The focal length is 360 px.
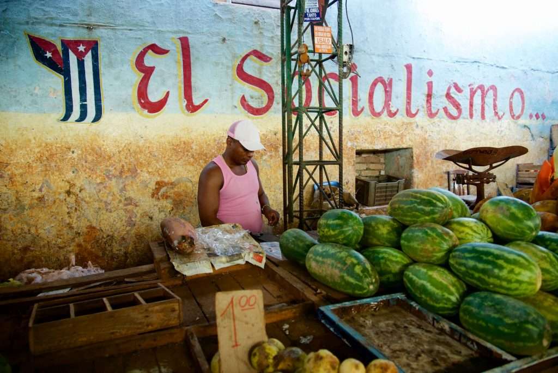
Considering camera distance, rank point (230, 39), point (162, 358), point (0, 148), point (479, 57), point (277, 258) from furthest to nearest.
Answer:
point (479, 57)
point (230, 39)
point (0, 148)
point (277, 258)
point (162, 358)

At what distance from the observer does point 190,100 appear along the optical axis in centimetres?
545

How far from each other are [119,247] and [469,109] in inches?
284

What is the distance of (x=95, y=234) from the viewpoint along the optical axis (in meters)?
5.10

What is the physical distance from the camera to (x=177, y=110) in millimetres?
5383

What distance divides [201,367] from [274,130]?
16.7 feet

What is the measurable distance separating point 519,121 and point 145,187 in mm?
8087

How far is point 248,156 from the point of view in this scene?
3463mm

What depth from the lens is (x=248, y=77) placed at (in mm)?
5785

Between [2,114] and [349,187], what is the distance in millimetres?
5288

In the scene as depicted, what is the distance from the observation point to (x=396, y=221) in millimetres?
1991

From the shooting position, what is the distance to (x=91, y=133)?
4.96 metres

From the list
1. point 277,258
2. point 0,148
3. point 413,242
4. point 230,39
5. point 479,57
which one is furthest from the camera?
point 479,57

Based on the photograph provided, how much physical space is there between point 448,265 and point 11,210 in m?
5.19

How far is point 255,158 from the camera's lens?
590cm

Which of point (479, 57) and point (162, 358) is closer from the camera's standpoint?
point (162, 358)

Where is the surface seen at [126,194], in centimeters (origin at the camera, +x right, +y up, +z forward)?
(-219, -12, 520)

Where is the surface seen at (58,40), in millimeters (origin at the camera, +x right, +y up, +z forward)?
(-2886, 1908, 4750)

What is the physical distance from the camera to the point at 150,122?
17.2 feet

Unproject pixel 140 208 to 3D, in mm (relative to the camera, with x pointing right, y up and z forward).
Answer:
(-2018, -314, 5301)

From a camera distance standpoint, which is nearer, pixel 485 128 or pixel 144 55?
pixel 144 55

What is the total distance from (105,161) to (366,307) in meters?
4.53

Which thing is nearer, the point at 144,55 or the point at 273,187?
the point at 144,55
